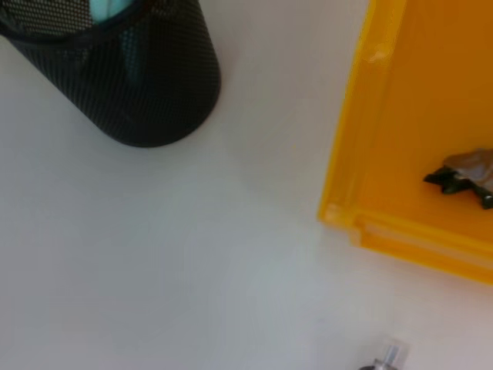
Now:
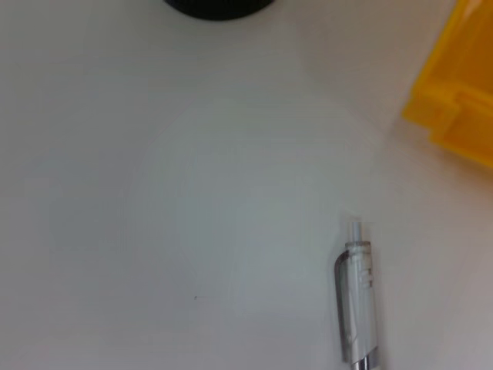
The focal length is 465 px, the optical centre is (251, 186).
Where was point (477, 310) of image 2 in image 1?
out of view
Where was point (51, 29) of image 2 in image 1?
[8, 178]
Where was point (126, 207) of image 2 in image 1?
[92, 340]
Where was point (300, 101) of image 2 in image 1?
[240, 211]
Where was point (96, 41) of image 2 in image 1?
[49, 183]
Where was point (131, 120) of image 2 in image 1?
[88, 254]
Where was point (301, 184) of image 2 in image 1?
[251, 292]
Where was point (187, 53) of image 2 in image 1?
[133, 181]
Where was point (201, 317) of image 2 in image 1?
out of view
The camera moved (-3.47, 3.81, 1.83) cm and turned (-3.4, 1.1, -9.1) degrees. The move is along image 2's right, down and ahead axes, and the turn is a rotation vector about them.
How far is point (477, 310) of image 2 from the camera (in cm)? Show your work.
Match in image 1: out of view, so can't triangulate
Depth ≈ 19.8 cm
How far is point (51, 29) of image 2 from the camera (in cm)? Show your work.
Match in image 1: (8, 178)
Lens distortion: small
With the camera's turn undone = (8, 178) rotated by (3.4, -1.1, 9.1) degrees = (2, 111)
Shift in y = 111 - 29 = 82 px
Pixels from centre = 111 - 186 = -75 px
Depth = (focal length · move down - pixels from centre · move ahead) / shift = (465 · 3.81 - (-75) · 1.83) / 82 = (1771.65 - (-137.25)) / 82 = 1908.9 / 82 = 23.3 cm
